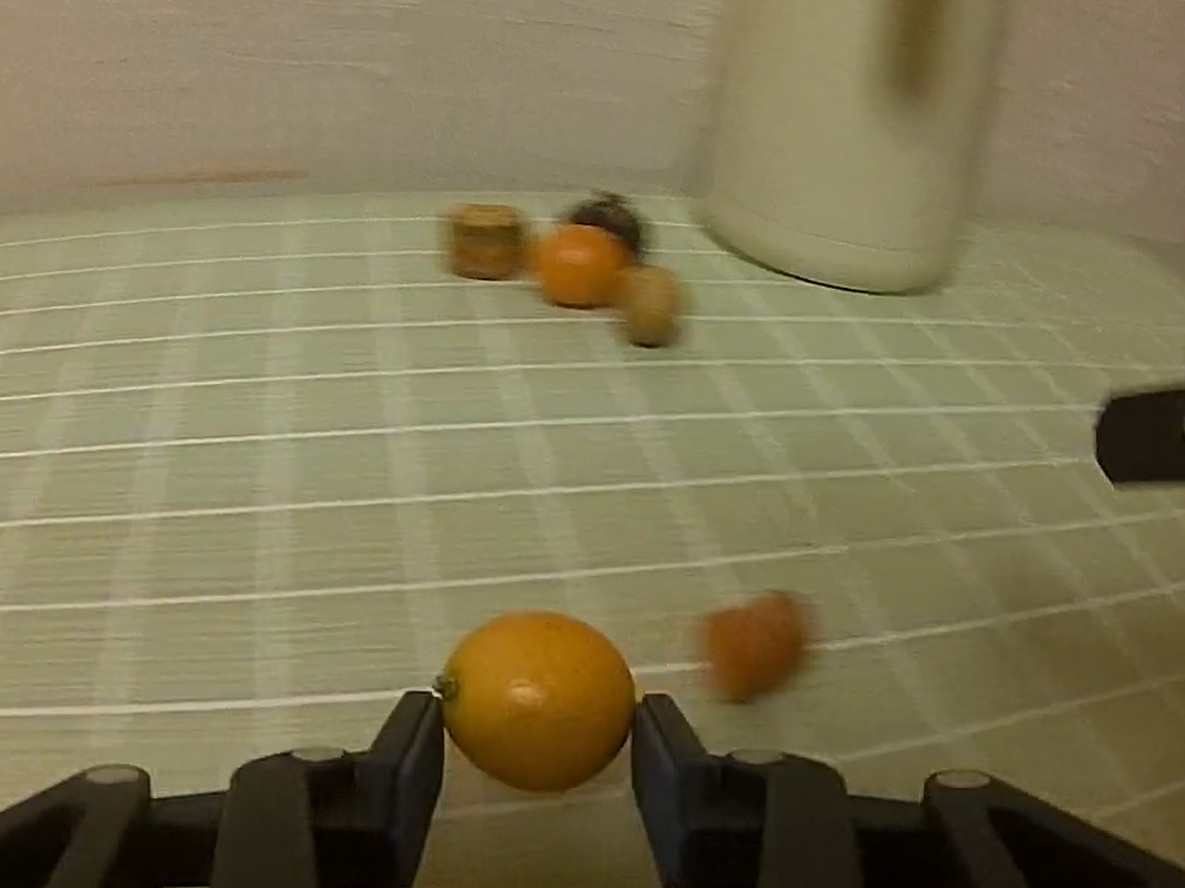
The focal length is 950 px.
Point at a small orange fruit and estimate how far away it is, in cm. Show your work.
Position in the image: (539, 693)
Endpoints: (471, 632), (604, 765)
Apparent span = sqrt((604 - 471)**2 + (765 - 632)**2) = 188 px
Real span ~ 3.0 cm
Distance from the camera = focal length * real span / apparent span = 950 * 3.0 / 188 = 15.2 cm
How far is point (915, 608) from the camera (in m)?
0.234
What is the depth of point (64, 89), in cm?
39.2
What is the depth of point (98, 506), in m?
0.240
